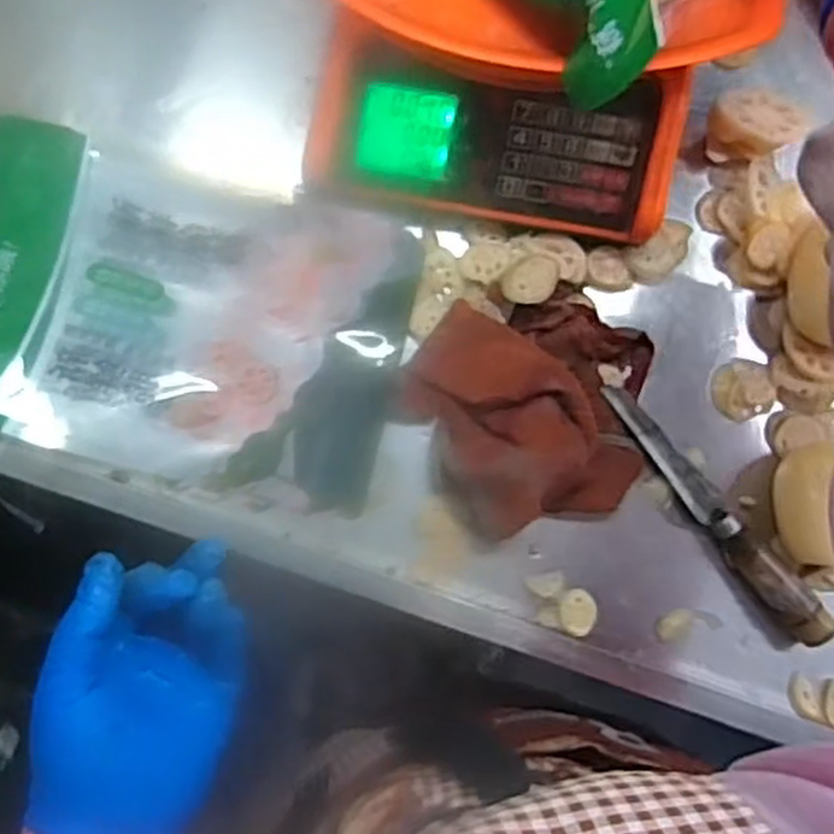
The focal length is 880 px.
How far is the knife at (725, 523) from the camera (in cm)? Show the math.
Edge pixels: (600, 391), (832, 640)
Physical span across the view: about 22.6 cm
Apparent span = sqrt((832 - 600)^2 + (640 - 391)^2) = 340 px
Distance from the camera = focal length * physical span / apparent span = 880 * 22.6 / 340 = 58.5 cm
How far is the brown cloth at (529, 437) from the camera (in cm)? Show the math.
Edge pixels: (406, 375), (647, 375)
Physical span across the view: about 15.9 cm
Apparent span = 647 - 406 = 241 px
Distance from the camera = focal length * physical span / apparent span = 880 * 15.9 / 241 = 58.1 cm
